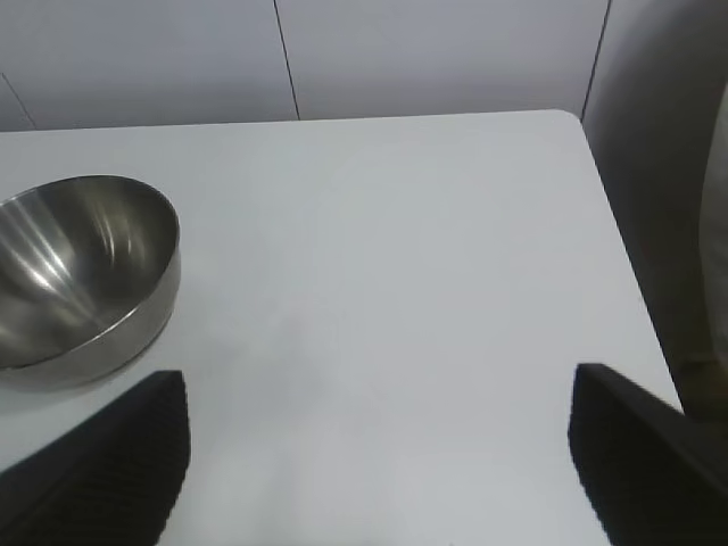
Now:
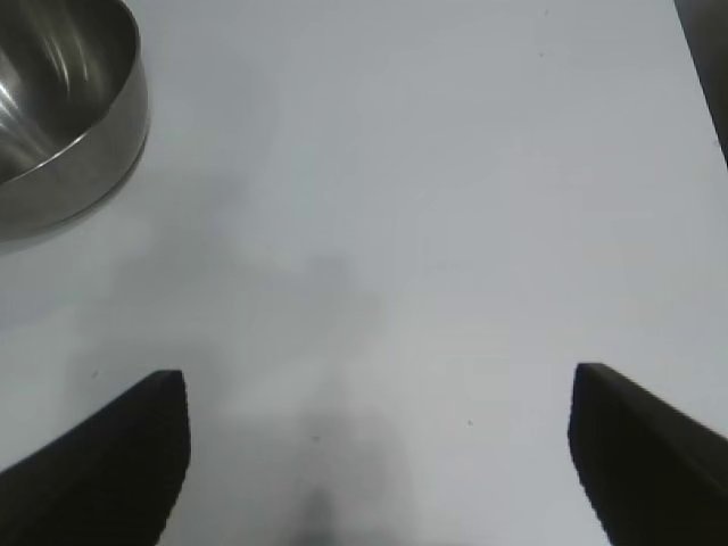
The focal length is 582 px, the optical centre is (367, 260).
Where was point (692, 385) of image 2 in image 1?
hidden
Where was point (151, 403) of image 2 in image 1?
on the gripper
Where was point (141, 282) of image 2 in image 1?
hidden
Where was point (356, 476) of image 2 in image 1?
out of view
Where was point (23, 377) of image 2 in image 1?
out of view
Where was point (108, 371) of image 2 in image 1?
hidden
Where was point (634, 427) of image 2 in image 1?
on the gripper
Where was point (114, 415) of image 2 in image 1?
on the gripper
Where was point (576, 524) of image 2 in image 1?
out of view
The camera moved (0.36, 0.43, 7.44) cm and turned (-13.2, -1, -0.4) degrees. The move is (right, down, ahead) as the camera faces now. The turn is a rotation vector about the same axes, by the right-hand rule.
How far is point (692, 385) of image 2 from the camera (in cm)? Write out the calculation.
In image 1: hidden, so can't triangulate
Depth by eye ~ 32.6 cm
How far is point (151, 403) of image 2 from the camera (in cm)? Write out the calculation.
In image 1: it moves with the camera, so can't triangulate
Depth by eye ~ 10.4 cm
